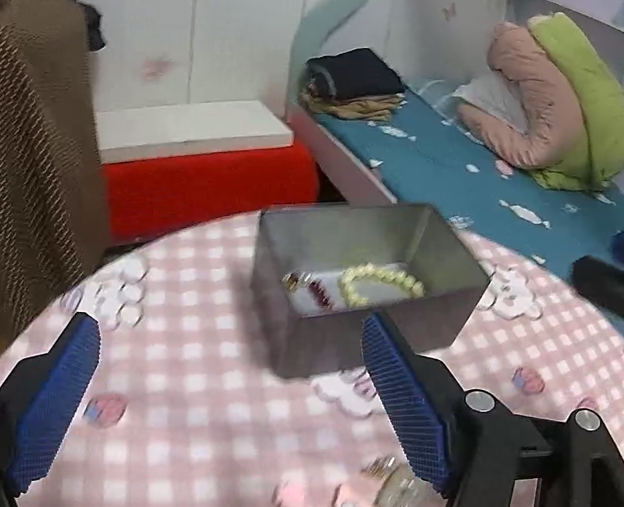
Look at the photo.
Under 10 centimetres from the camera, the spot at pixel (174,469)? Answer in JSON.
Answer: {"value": false}
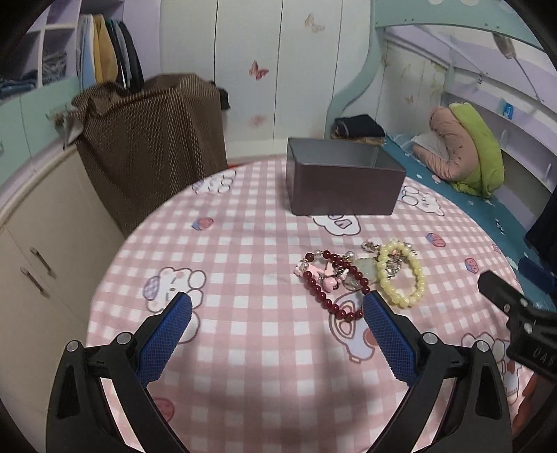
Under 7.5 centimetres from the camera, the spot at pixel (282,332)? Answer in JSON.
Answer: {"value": false}
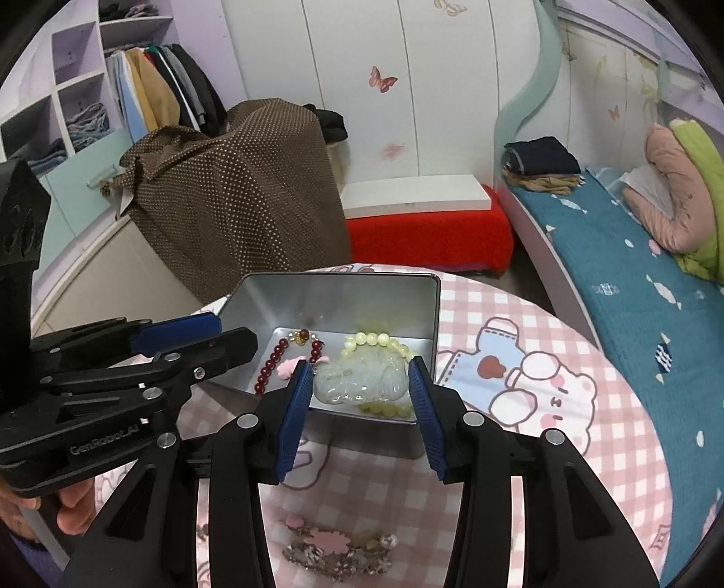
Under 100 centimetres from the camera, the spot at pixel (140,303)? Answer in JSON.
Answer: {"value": true}
